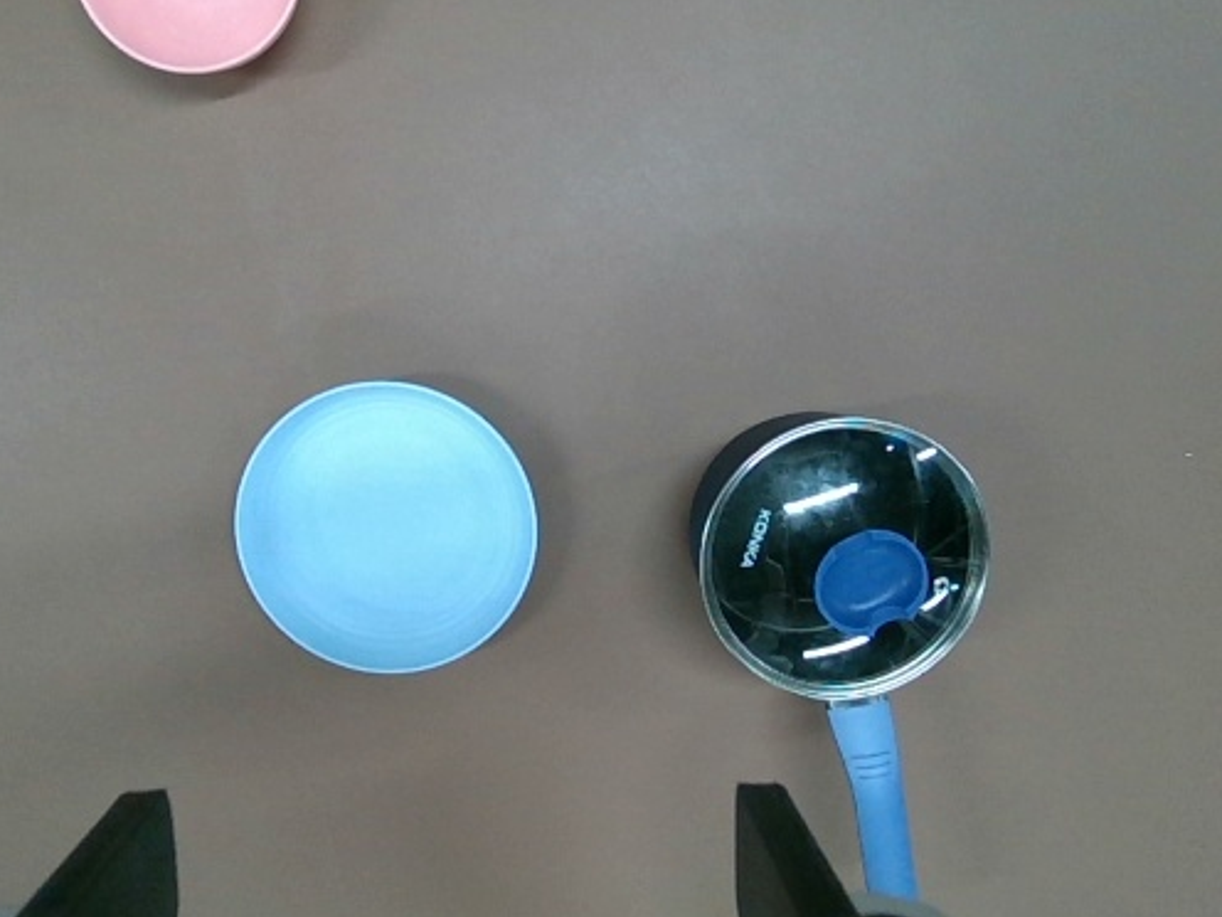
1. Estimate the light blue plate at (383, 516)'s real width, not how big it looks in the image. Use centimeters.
about 19.8 cm
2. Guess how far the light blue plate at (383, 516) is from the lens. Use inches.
about 25.5 in
